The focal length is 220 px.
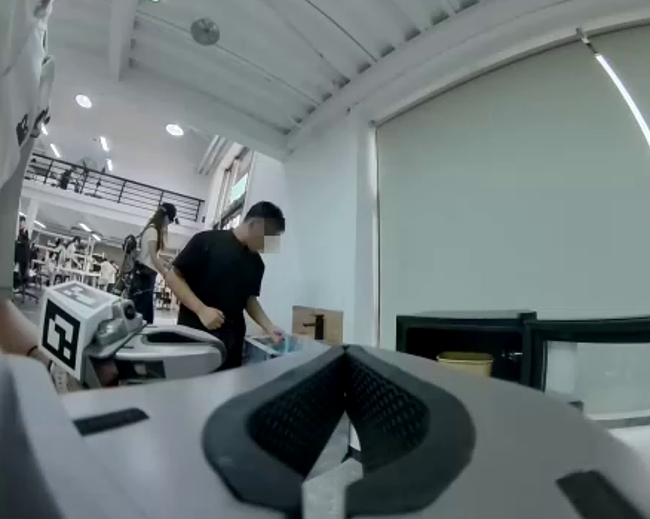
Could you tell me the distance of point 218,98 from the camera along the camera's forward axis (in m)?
1.873

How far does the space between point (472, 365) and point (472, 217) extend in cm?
87.0

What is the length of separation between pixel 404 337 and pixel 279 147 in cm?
242.6

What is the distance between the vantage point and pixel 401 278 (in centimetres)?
140.0

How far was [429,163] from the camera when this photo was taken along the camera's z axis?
4.265 feet

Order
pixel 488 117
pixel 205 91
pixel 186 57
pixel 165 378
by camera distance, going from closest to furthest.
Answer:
pixel 165 378 → pixel 488 117 → pixel 186 57 → pixel 205 91

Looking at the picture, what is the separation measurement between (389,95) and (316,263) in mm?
1456

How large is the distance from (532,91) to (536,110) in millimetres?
149

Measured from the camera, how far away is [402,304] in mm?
1372

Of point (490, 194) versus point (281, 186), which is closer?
point (490, 194)

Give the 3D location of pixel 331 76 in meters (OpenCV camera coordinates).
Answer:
(0.023, -1.586, 1.590)

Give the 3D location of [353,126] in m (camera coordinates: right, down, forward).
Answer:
(0.220, -1.084, 1.635)

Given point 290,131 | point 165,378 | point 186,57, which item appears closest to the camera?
point 165,378

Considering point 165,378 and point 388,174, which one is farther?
point 388,174

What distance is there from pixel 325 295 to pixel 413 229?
2.518ft

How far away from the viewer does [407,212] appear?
141.2cm

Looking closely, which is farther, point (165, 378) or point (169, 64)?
point (169, 64)

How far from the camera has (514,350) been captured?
16.88 inches

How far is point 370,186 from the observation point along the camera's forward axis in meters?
1.615

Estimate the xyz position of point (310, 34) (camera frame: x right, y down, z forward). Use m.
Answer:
(-0.152, -1.651, 1.205)

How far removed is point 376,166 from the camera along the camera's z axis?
5.482 ft

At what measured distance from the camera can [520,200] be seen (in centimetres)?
86.0

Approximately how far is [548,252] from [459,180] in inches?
25.29
